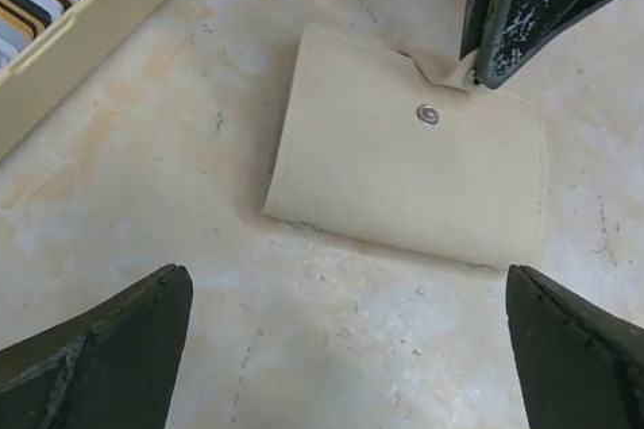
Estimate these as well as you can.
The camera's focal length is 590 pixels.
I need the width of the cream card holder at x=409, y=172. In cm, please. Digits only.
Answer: 6.4
